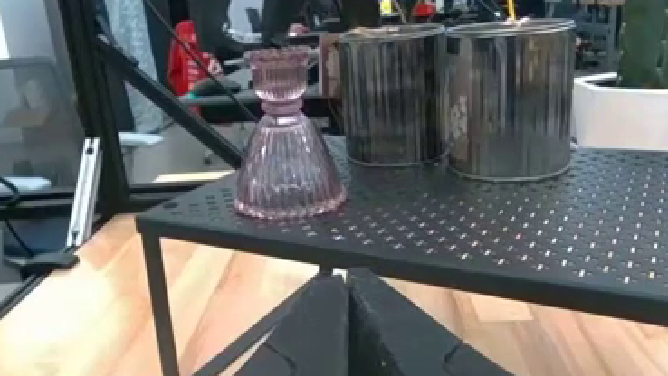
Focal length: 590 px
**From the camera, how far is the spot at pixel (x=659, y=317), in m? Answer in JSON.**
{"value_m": 0.223}

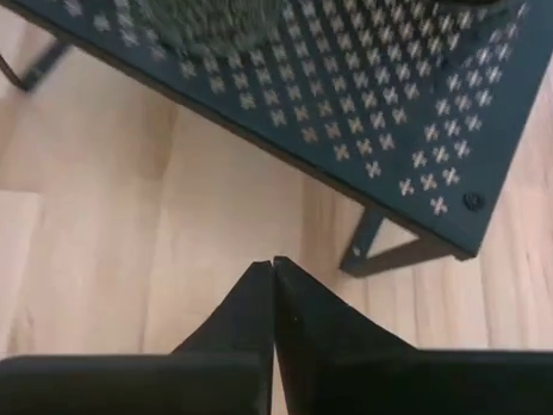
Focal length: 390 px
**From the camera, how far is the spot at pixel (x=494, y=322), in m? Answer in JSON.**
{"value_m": 0.311}

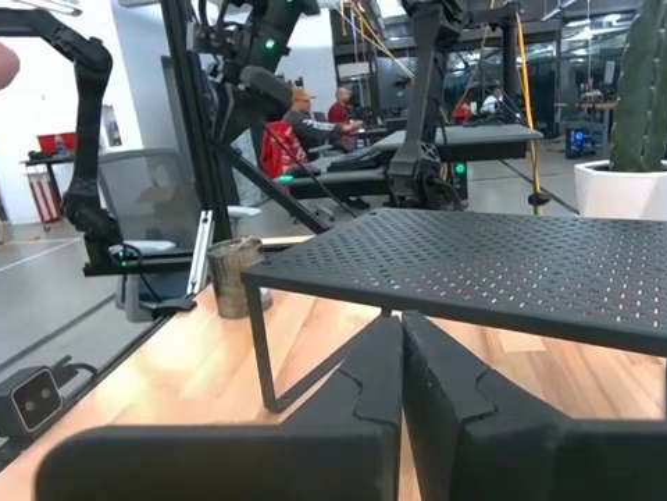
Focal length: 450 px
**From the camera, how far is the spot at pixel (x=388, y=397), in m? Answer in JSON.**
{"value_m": 0.064}

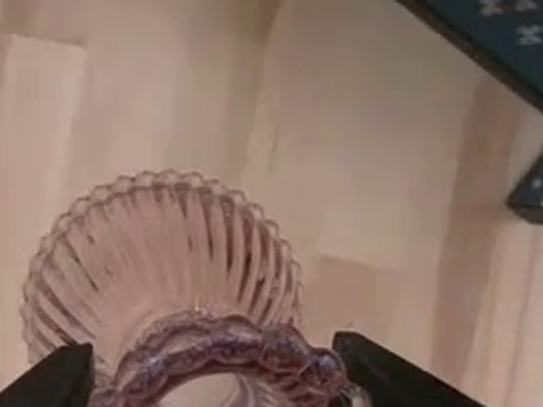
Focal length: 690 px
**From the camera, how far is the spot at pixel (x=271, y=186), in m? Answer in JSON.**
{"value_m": 0.371}

